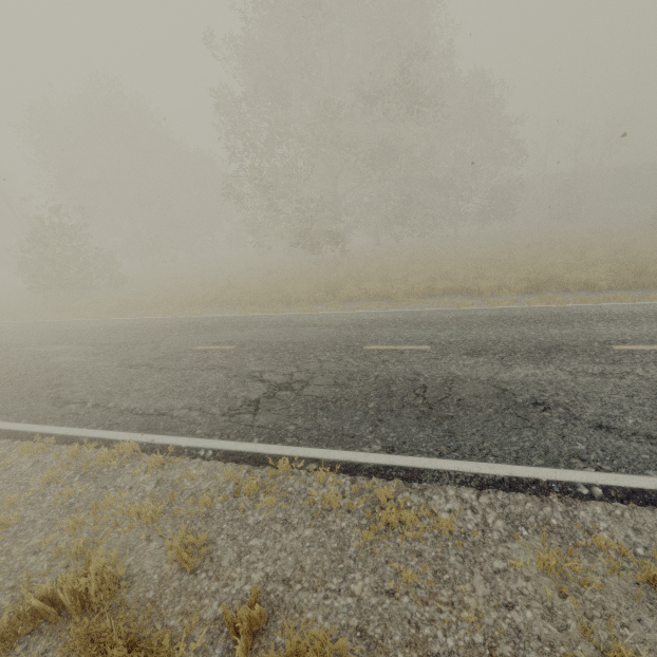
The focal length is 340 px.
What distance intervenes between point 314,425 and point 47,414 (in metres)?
5.51

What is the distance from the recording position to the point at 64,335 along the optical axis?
12.2m

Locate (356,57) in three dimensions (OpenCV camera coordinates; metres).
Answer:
(1.95, -18.69, 23.12)

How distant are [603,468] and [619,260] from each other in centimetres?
1455

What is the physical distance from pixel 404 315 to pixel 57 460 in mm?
8700

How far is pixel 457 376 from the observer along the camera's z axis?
246 inches

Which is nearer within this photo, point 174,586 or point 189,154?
point 174,586

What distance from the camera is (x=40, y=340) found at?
38.8ft

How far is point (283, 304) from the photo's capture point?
14.4m

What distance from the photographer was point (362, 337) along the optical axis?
8.73 meters

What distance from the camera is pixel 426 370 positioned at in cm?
662

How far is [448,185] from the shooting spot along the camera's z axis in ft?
80.9

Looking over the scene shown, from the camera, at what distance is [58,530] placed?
420 centimetres

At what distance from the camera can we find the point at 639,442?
4.27m

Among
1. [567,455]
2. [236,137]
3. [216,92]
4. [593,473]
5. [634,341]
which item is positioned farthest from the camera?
[236,137]

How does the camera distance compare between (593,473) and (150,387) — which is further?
(150,387)

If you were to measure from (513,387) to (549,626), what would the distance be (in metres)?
3.57

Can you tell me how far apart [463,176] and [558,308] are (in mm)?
22403

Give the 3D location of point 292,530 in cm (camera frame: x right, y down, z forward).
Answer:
(-41, 228, 383)

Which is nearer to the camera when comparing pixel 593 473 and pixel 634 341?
pixel 593 473

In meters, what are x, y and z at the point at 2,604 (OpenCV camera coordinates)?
(-3.23, 2.74, 3.40)

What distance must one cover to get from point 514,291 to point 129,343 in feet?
43.0

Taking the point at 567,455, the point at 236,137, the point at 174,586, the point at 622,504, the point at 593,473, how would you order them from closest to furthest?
the point at 174,586 < the point at 622,504 < the point at 593,473 < the point at 567,455 < the point at 236,137
